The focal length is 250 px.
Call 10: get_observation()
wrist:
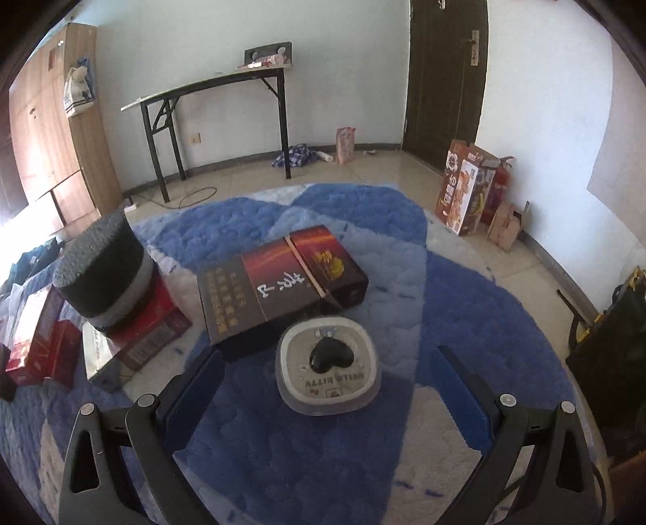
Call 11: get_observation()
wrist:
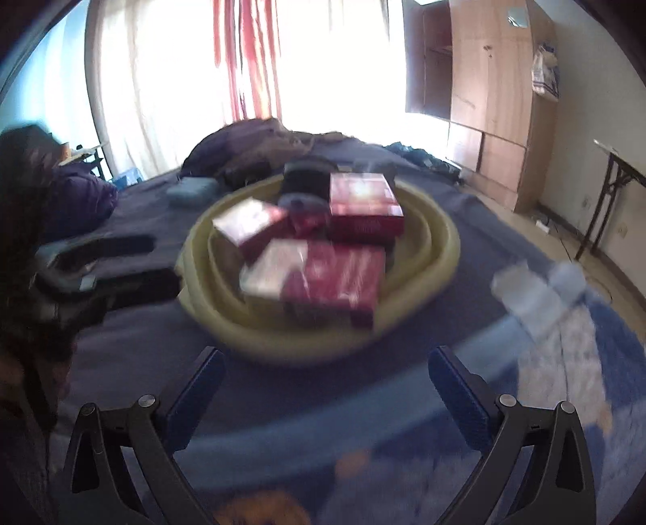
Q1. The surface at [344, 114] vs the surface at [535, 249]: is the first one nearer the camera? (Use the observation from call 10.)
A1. nope

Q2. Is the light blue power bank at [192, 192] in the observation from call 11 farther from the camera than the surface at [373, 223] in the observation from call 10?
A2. yep

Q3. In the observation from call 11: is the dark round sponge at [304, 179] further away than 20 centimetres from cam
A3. yep

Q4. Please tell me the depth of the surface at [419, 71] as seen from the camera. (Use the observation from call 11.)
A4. around 133.5 centimetres

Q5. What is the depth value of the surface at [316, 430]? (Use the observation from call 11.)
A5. around 11.2 centimetres

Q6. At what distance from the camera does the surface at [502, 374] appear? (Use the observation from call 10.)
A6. around 13.1 centimetres

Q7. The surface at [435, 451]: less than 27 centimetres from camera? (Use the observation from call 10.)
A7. yep

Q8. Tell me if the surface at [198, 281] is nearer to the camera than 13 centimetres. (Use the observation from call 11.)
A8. nope

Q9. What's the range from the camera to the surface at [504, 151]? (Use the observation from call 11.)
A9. around 109.2 centimetres

